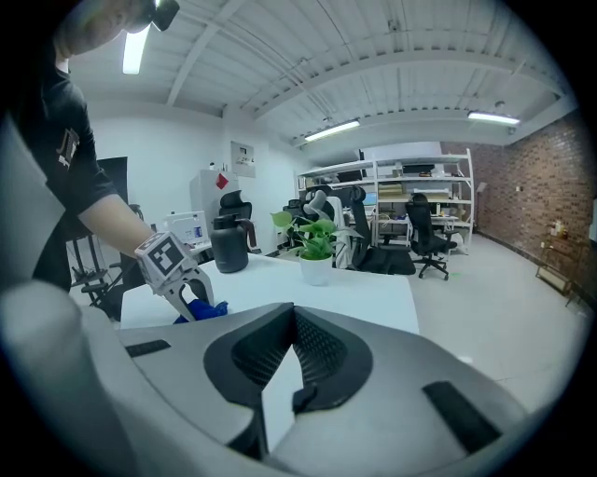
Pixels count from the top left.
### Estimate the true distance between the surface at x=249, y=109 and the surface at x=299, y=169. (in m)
About 2.01 meters

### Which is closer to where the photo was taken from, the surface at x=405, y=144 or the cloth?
The cloth

